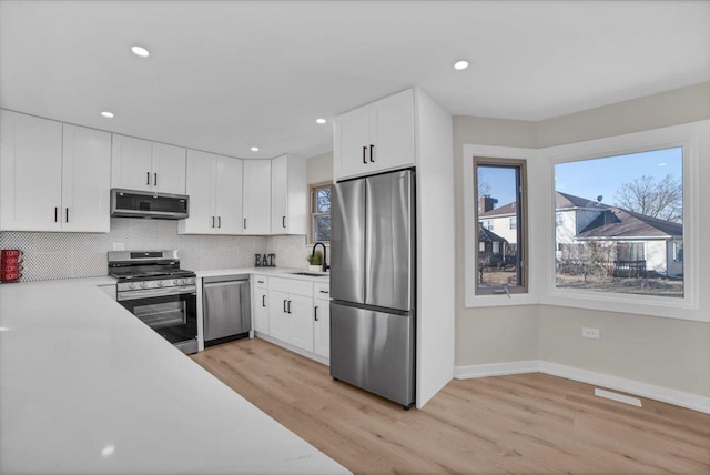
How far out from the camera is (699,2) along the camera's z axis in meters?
1.65

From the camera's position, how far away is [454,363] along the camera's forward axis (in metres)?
3.05

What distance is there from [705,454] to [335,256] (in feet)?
9.20

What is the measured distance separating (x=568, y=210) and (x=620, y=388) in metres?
1.66

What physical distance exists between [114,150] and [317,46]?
2.77 m

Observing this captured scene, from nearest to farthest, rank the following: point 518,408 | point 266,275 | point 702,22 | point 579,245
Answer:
point 702,22 < point 518,408 < point 579,245 < point 266,275

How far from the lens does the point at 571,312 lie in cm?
303

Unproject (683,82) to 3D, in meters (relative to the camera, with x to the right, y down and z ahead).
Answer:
(2.58, -1.21, 2.44)

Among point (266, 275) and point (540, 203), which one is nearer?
point (540, 203)

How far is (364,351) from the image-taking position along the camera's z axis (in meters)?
2.69

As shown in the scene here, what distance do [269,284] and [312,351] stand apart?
107 cm

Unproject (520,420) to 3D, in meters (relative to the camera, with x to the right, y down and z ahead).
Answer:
(1.22, 1.35, 2.30)

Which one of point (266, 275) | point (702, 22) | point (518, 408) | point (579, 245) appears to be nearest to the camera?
point (702, 22)

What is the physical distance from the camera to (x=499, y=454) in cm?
194

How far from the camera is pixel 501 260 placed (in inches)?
128

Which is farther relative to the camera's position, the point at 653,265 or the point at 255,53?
the point at 653,265

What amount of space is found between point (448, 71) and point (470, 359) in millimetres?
2564

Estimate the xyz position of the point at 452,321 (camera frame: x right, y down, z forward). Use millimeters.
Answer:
(939, 810, 3014)

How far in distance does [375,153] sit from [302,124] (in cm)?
101

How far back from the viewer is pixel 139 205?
11.3ft

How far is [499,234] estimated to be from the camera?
10.6 feet

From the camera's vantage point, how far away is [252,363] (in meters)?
3.35

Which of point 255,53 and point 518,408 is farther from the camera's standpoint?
point 518,408
